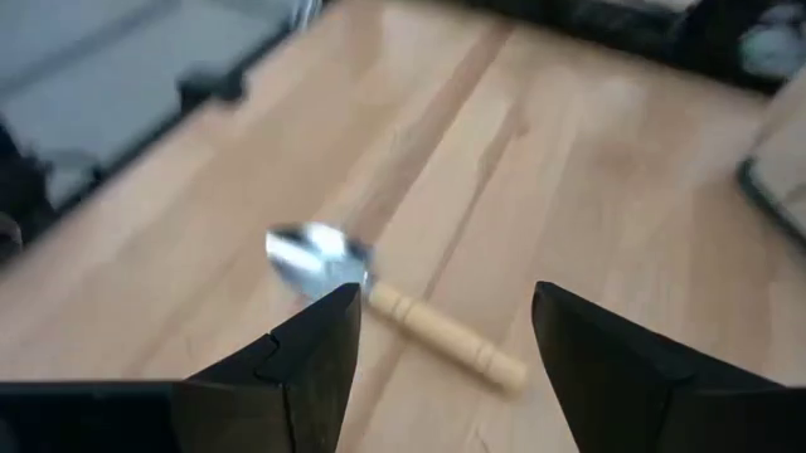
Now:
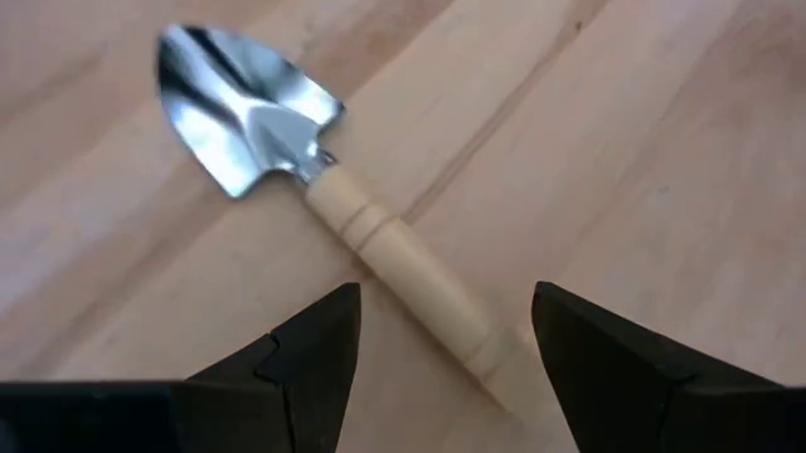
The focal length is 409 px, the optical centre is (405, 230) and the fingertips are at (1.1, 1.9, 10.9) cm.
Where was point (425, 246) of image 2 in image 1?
[437, 310]
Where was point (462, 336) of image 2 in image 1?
[468, 350]
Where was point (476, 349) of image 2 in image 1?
[477, 353]
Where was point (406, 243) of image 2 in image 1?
[426, 311]
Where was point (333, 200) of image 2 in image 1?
[382, 299]
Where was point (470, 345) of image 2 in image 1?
[473, 352]
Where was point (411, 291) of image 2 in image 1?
[435, 336]
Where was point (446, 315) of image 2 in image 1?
[457, 342]
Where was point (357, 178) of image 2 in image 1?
[391, 284]
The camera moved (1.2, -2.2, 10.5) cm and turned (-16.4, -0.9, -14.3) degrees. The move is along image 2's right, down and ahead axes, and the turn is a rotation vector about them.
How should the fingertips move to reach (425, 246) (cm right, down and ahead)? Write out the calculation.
Same point in image 1: (437, 310)
Lens distortion: small
With the camera's turn undone = (437, 310) rotated by (16.4, 0.9, 14.3) degrees = (437, 199)
Disparity in y = 199 − 246 = -47 px
Pixels from centre = 199 − 230 = -31 px
Depth = (focal length × move down − pixels from centre × move ahead) ÷ disparity = (409 × (-2.2) − (-31) × 10.5) ÷ (-47) = (-899.8 − (-325.5)) ÷ (-47) = -574.3 ÷ (-47) = 12.2 cm
Right of the camera = (x − centre x) × depth ÷ focal length = (425 − 405) × 12.2 ÷ 409 = 0.6 cm
Down from the camera = (y − centre y) × depth ÷ focal length = (246 − 230) × 12.2 ÷ 409 = 0.5 cm
Offset = (right, down, depth) − fingertips = (0.6, 0.5, 12.2) − (1.1, 1.9, 10.9) = (-0.5, -1.4, 1.3) cm
If I closed now, would that point be between the fingertips? no
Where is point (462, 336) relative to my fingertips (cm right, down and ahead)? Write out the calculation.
Same point in image 1: (468, 350)
Lens distortion: small
With the camera's turn undone = (468, 350) rotated by (16.4, 0.9, 14.3) degrees = (456, 243)
Disparity in y = 243 − 336 = -93 px
Pixels from centre = 243 − 230 = 13 px
Depth = (focal length × move down − pixels from centre × move ahead) ÷ disparity = (409 × (-2.2) − 13 × 10.5) ÷ (-93) = (-899.8 − 136.5) ÷ (-93) = -1036.3 ÷ (-93) = 11.1 cm
Right of the camera = (x − centre x) × depth ÷ focal length = (462 − 405) × 11.1 ÷ 409 = 1.5 cm
Down from the camera = (y − centre y) × depth ÷ focal length = (336 − 230) × 11.1 ÷ 409 = 2.9 cm
Offset = (right, down, depth) − fingertips = (1.5, 2.9, 11.1) − (1.1, 1.9, 10.9) = (0.4, 1.0, 0.2) cm
If I closed now, would that point be between the fingertips? maybe
